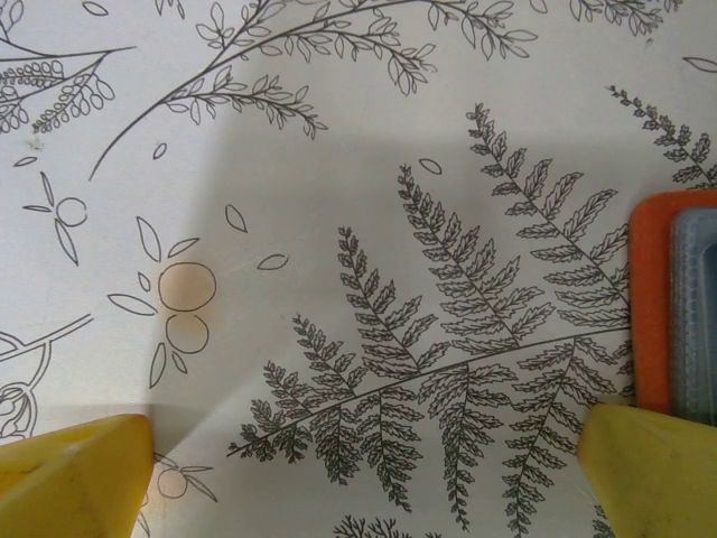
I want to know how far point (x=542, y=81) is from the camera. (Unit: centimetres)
9.1 cm
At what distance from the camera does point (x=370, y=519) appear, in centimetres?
9.4 cm
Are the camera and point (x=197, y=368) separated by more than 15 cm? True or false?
false
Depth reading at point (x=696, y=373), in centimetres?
8.5 cm
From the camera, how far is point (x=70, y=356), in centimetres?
9.6 cm
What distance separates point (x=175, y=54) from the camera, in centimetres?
9.3 cm
